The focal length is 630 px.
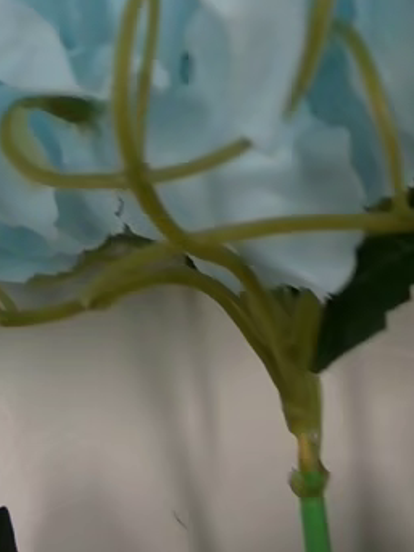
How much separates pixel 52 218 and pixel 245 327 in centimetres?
5.4

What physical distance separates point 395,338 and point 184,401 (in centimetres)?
4.5

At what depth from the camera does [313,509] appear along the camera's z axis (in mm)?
130

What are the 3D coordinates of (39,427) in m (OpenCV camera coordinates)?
(-0.032, 0.029, 0.128)

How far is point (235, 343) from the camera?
0.426 ft

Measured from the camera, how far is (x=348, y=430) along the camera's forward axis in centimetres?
13.0

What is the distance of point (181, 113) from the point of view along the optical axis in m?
0.07

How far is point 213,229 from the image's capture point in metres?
0.08

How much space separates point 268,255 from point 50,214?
2.9 cm

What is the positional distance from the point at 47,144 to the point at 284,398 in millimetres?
67

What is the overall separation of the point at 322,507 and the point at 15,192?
3.46 inches

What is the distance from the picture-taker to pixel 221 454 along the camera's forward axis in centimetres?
12.9

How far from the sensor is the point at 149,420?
12.9cm

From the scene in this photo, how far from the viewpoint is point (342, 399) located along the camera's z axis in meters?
0.13

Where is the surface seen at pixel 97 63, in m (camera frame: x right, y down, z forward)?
(-0.013, -0.025, 0.073)

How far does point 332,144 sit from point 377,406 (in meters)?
0.07

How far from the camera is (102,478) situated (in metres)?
0.13

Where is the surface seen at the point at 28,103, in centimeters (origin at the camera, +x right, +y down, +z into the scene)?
(-2.1, -2.1, 7.6)
